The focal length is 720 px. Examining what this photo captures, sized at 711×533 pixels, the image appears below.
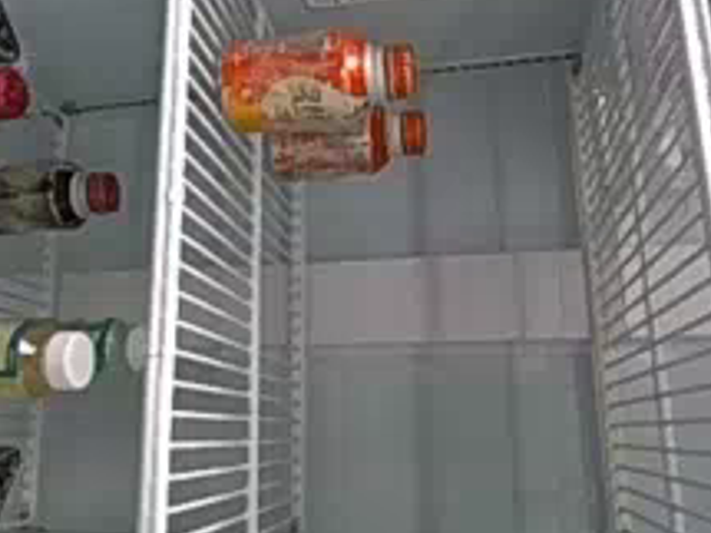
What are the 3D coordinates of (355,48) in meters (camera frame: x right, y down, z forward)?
(-0.001, -0.143, 0.468)

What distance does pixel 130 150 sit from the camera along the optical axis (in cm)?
78.9

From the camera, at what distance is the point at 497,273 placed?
0.707 metres

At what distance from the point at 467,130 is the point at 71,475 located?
546 millimetres

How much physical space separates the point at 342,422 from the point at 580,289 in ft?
0.838

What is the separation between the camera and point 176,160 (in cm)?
40.0

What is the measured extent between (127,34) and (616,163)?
44.5 centimetres

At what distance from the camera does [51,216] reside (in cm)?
61.4

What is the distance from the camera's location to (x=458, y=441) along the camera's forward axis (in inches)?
27.16

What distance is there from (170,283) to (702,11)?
12.13 inches

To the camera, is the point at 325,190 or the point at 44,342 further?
the point at 325,190

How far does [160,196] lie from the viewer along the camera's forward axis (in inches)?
15.56

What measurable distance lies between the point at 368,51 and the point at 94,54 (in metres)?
0.351

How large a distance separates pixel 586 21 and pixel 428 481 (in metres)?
0.444

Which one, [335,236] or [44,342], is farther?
[335,236]

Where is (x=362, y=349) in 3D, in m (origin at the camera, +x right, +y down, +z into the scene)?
(0.004, 0.081, 0.713)

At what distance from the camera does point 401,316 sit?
712 millimetres

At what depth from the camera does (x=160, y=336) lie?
37.7cm

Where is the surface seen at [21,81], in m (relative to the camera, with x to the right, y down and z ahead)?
(-0.243, -0.135, 0.494)

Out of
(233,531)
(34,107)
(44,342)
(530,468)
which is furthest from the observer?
(34,107)

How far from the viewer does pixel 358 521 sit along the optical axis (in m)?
0.683

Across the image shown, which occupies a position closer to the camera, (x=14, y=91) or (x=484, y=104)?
(x=14, y=91)

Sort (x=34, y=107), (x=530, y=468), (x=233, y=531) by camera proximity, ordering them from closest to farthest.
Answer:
(x=233, y=531), (x=530, y=468), (x=34, y=107)
